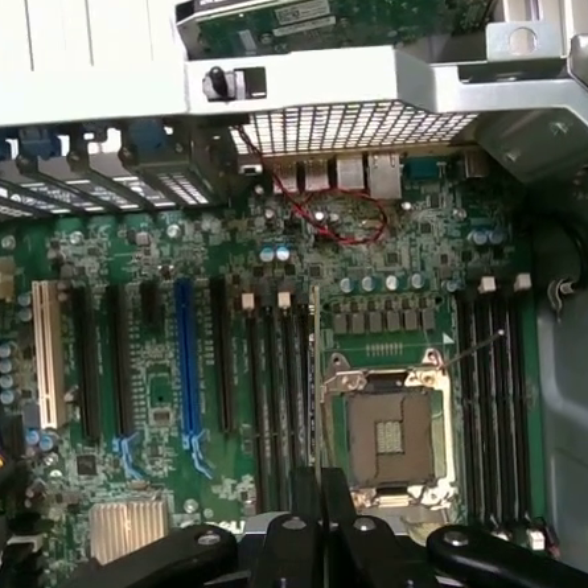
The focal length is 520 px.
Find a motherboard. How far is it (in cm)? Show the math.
Location: (193, 354)
Edge pixels: (1, 394), (535, 330)
Span in the image = √((535 − 1)² + (394 − 330)²) = 538 px
Real span ≈ 31.8 cm
Depth = focal length × real span ÷ span in the image = 520 × 31.8 ÷ 538 = 30.7 cm
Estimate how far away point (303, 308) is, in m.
0.306
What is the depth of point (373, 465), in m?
0.308
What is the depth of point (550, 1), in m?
0.327
